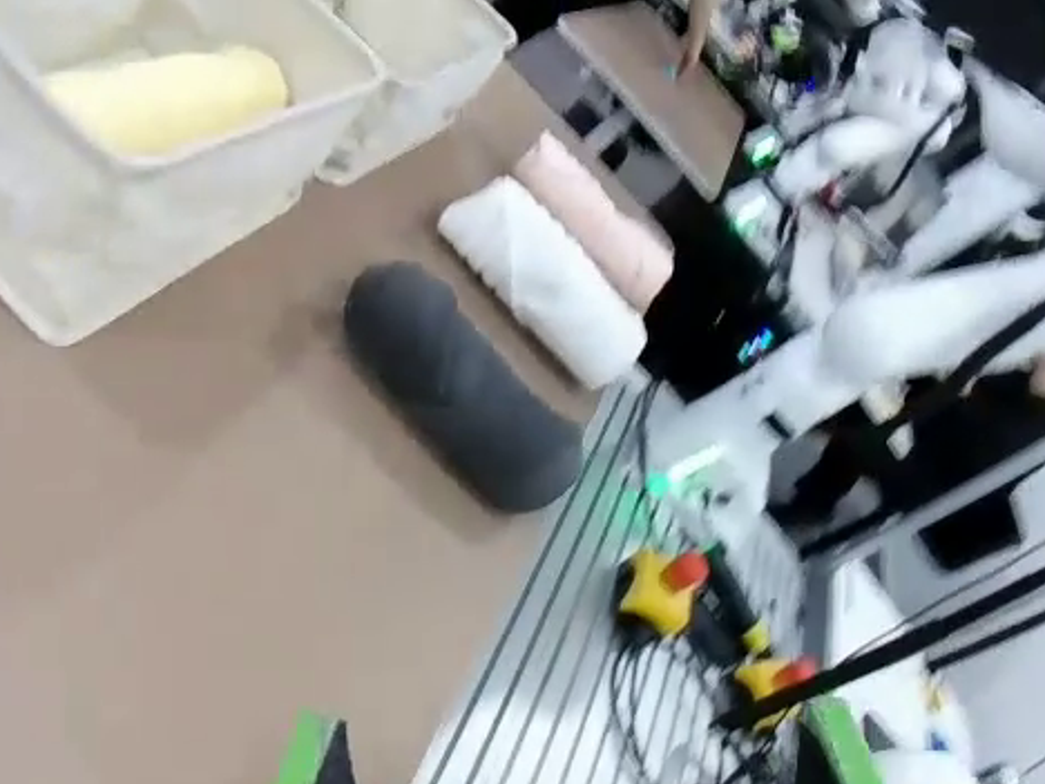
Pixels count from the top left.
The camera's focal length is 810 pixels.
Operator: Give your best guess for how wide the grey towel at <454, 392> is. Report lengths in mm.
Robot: 83 millimeters
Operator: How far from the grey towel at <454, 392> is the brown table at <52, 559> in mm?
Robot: 288 millimeters
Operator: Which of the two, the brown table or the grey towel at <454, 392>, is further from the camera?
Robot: The grey towel
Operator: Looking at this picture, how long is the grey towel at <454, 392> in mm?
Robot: 212 millimeters
